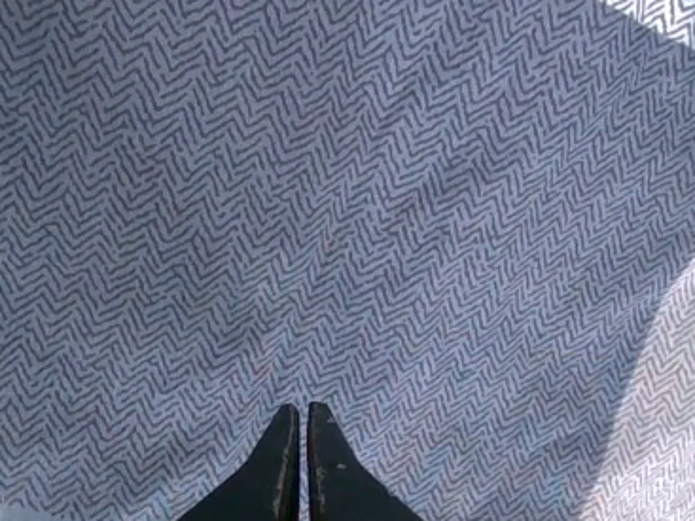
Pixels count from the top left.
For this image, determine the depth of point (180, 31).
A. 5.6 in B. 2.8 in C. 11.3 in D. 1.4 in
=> A
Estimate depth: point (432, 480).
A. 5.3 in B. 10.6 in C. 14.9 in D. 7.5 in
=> D
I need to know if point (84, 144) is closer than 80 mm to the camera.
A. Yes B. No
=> B
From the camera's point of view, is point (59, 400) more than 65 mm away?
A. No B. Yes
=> B
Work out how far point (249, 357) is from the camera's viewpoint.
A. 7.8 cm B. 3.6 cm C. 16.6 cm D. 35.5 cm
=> C
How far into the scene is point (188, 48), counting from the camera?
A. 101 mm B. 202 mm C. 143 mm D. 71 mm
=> C
